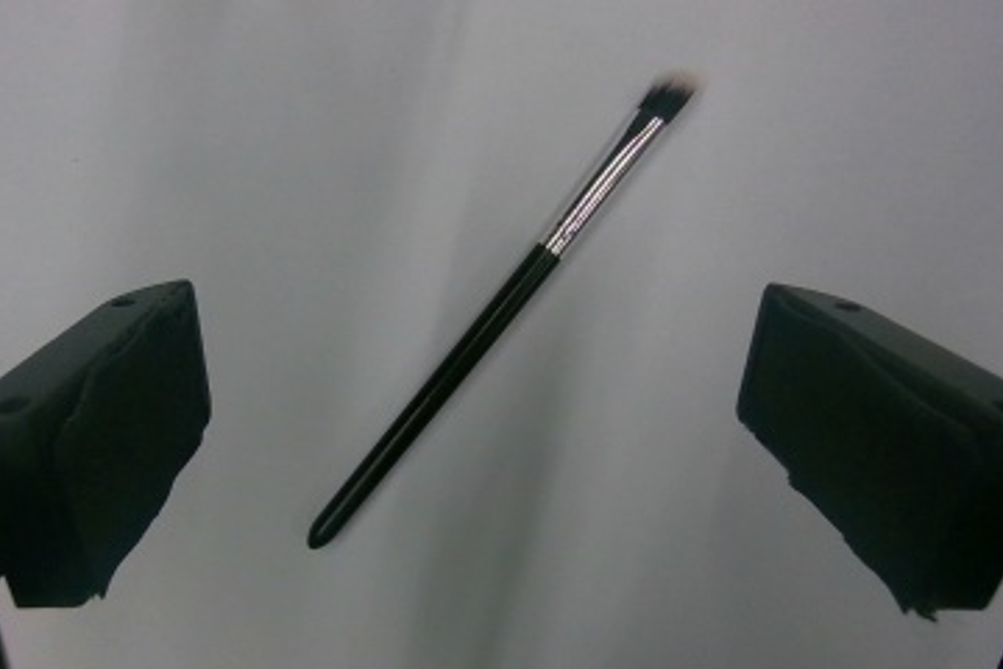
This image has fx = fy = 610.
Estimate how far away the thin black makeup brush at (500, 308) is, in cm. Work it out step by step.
Actual span ≈ 15.5 cm
Edge pixels: (311, 548), (679, 82)
Apparent span = √((679 - 311)² + (548 - 82)²) = 594 px
Distance from the camera = focal length · actual span / apparent span = 610 · 15.5 / 594 = 15.9 cm
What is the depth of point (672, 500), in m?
0.159
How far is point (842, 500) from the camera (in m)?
0.074
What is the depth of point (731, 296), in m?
0.152
